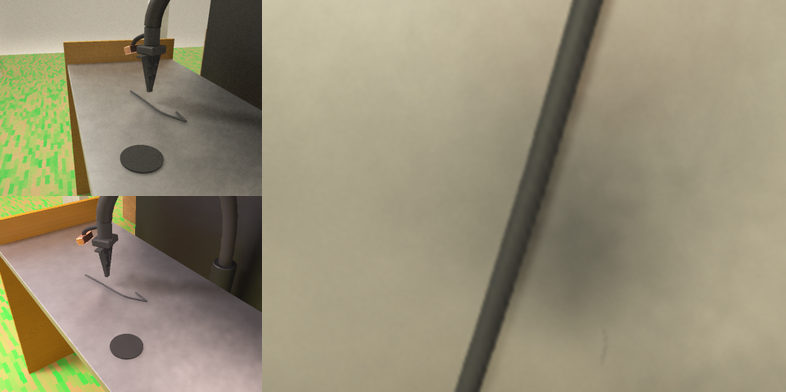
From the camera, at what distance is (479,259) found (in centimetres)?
15.0

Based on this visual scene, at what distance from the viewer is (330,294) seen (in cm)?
15.6

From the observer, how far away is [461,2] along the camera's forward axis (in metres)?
0.135

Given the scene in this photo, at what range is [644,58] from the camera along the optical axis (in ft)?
0.439

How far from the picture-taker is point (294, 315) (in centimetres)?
15.9

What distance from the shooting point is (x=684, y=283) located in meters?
0.146

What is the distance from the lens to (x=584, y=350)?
0.153 meters

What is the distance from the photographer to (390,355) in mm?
159

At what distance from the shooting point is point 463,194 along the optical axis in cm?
14.6
